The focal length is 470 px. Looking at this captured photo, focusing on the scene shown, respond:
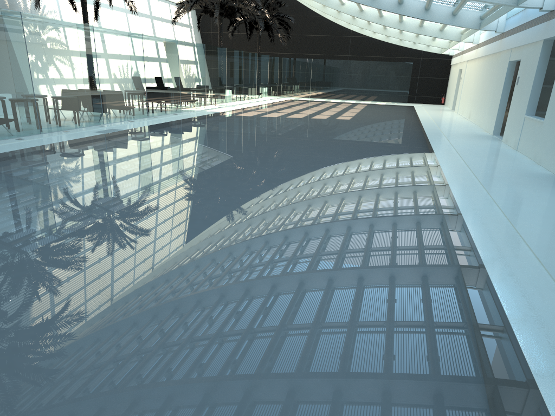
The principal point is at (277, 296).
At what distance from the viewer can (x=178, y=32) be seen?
107 feet

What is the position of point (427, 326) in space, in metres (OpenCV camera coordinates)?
(1.12, 0.23, 3.52)

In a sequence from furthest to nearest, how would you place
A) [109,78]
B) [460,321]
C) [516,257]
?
1. [109,78]
2. [516,257]
3. [460,321]

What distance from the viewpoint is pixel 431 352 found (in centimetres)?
320

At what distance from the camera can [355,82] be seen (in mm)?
33911

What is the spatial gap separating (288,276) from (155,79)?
15487mm

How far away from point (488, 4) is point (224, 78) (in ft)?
43.9

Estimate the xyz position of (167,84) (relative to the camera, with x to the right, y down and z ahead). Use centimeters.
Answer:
(-418, -800, 1790)

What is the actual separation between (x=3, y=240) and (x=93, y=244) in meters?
0.91

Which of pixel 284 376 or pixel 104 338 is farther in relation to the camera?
pixel 104 338

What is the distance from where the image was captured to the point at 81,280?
13.2 ft

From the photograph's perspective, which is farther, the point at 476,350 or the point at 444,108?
the point at 444,108

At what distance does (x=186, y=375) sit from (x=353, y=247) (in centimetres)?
281

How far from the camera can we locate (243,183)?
779 cm

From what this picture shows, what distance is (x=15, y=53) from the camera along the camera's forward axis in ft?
35.2

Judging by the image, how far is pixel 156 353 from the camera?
304 cm

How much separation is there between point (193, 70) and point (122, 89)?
588 centimetres

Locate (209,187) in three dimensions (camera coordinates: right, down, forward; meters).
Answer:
(-1.07, -1.71, 7.44)

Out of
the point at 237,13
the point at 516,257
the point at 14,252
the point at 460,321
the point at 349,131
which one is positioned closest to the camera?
the point at 460,321

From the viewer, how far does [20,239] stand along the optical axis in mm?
4896

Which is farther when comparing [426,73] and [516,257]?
[426,73]

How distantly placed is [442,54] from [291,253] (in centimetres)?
3465

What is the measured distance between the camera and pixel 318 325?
11.4 ft
